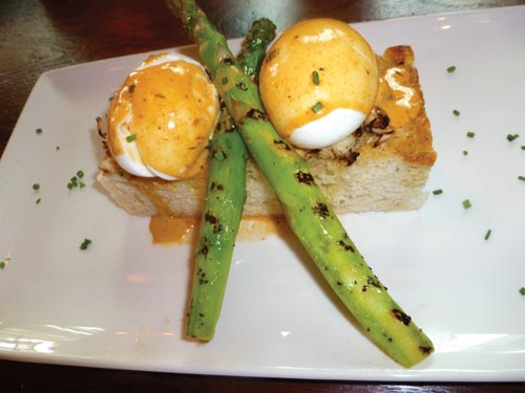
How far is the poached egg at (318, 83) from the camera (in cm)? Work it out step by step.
Endpoints: (316, 18), (316, 149)
Physical size ≈ 5.4 cm
Size in pixels = 149 - 18 = 131 px
Focal length ≈ 420 px
Distance = focal length × physical size / size in pixels = 420 × 5.4 / 131 = 17.3 cm
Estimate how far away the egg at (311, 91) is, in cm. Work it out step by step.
Endpoints: (318, 18), (318, 149)
Physical size ≈ 5.4 cm
Size in pixels = 149 - 18 = 131 px
Distance = focal length × physical size / size in pixels = 420 × 5.4 / 131 = 17.3 cm
